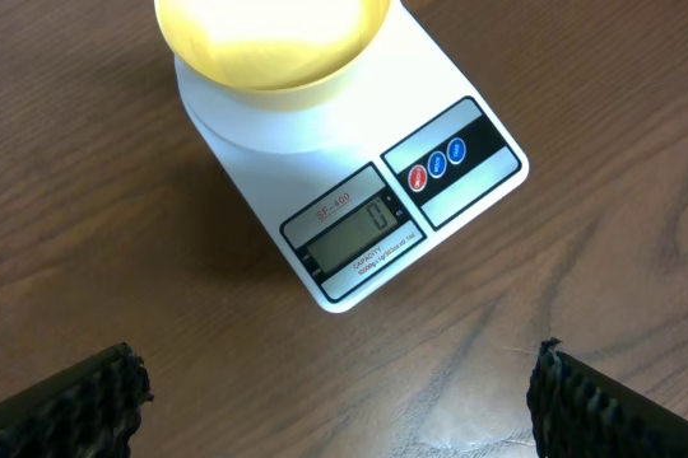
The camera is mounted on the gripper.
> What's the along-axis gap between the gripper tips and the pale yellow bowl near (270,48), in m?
0.19 meters
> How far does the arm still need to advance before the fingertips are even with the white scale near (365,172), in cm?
16 centimeters
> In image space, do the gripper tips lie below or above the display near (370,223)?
below
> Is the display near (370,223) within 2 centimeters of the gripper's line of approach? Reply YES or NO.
NO
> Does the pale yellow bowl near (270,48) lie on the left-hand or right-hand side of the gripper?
left
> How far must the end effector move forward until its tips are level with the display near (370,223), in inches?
6 inches
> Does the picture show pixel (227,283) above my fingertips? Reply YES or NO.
YES
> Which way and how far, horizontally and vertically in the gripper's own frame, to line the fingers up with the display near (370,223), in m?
right 0.02 meters; down 0.03 meters
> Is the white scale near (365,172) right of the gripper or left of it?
right
